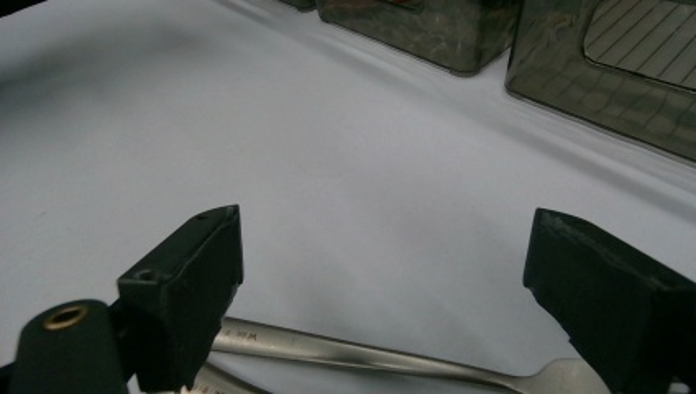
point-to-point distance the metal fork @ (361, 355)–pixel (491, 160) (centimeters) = 10.8
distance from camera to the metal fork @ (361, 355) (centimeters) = 12.1
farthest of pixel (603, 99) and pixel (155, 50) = pixel (155, 50)
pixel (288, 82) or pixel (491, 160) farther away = pixel (288, 82)
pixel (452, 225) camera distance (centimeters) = 15.1
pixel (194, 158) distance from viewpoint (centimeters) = 20.4
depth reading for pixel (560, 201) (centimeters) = 15.0
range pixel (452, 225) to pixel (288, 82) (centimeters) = 15.0
